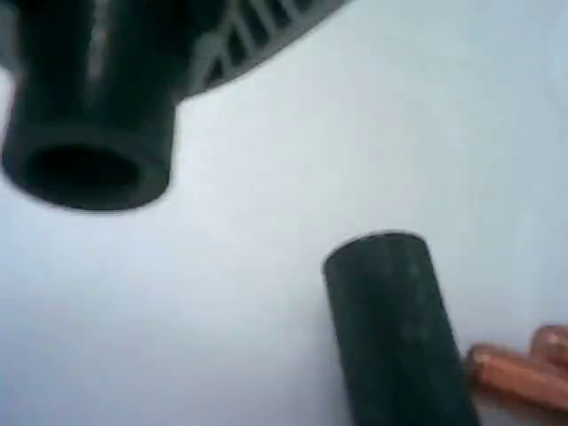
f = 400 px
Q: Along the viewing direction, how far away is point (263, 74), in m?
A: 0.146
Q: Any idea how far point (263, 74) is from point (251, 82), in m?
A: 0.005
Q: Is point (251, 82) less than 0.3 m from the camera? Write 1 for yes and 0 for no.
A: 1
